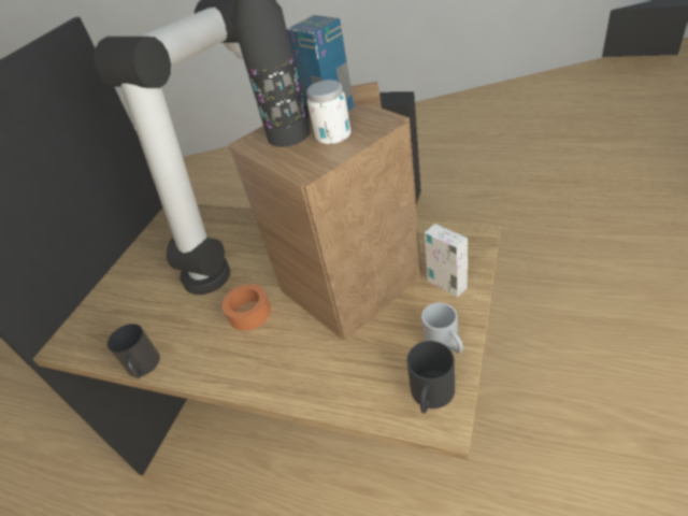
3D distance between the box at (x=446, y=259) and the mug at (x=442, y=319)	5.4 inches.
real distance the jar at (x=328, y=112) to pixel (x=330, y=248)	10.1 inches.
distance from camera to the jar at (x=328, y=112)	36.0 inches.
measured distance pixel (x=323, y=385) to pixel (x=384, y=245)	13.0 inches.
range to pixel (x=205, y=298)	52.9 inches.
